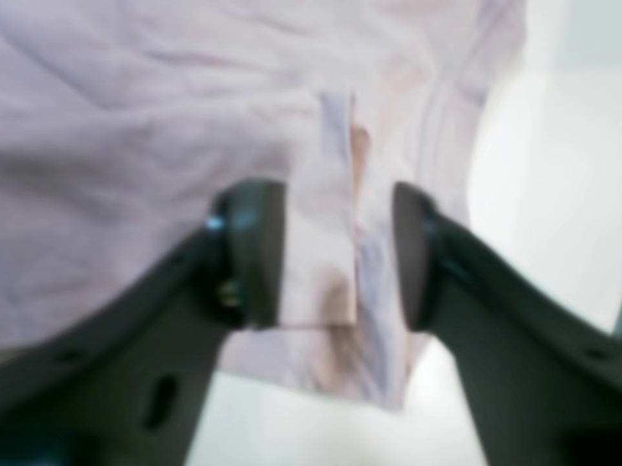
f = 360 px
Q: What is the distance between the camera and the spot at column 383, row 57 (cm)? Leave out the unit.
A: 18.2
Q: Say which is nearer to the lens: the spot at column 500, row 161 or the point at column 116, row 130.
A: point at column 116, row 130
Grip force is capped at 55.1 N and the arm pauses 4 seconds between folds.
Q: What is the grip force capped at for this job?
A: The grip force is capped at 55.1 N.
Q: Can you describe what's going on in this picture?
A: A pale, greyish-lilac piece of fabric lies partly folded on a white surface. Two dark gripper fingers reach in from the bottom of the view, one on each side of the fabric's lower part. The whole picture is rather blurry.
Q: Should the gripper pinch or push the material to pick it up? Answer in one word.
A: Pinch
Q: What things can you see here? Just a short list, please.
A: Pale fabric, white surface, two dark gripper fingers
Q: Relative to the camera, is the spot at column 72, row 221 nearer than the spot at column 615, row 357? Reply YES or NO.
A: NO
